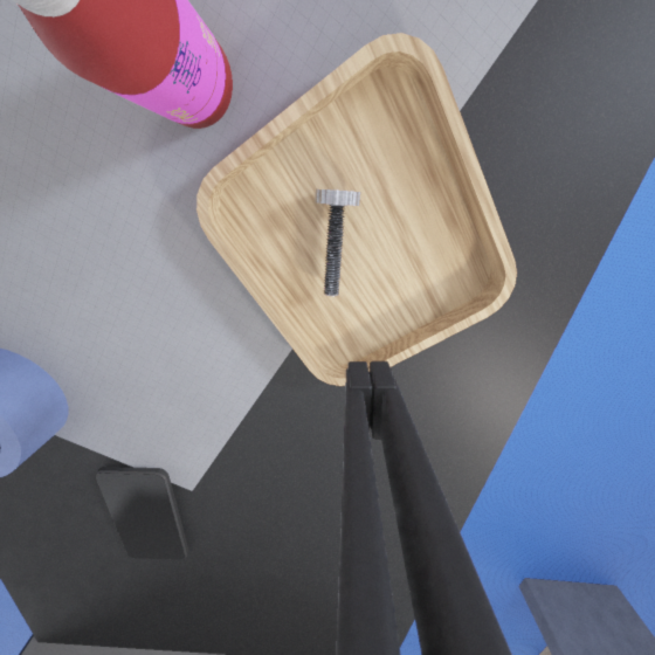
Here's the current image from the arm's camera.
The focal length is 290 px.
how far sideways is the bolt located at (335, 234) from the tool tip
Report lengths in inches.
Roughly 0.5in left for the bolt located at (335, 234).
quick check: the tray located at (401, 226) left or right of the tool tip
Should be right.
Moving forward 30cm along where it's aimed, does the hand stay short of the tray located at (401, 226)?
No
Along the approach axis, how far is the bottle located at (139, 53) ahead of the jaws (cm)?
5.2cm ahead.
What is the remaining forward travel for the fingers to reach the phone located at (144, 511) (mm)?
About 125mm along the axis.
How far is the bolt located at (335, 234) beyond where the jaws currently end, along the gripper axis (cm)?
Looks like 11.7cm.
